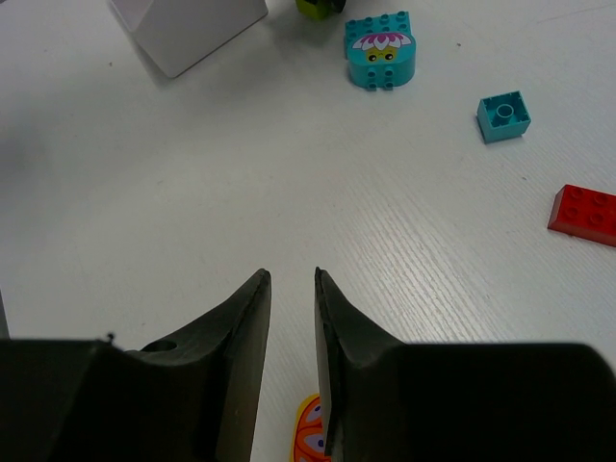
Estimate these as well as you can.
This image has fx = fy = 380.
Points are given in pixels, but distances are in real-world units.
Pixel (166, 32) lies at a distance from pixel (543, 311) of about 0.43 metres.
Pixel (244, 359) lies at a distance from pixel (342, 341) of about 0.03 metres.
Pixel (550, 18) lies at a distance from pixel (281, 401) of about 0.42 metres.
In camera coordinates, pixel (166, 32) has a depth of 0.39 metres.
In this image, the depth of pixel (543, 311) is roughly 0.28 metres.
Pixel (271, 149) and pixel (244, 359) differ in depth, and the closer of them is pixel (244, 359).
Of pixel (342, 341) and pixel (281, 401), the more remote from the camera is pixel (281, 401).
